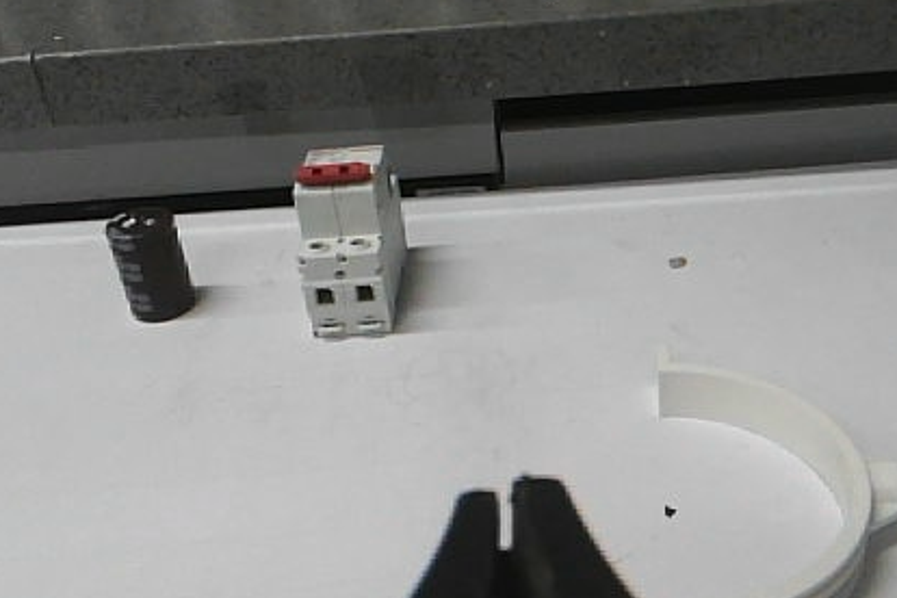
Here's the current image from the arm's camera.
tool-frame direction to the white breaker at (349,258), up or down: down
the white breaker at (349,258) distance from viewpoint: 17.7 inches
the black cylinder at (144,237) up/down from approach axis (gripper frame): 3.1 inches down
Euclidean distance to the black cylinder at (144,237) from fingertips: 15.6 inches
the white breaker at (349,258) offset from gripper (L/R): 2.7 inches to the left
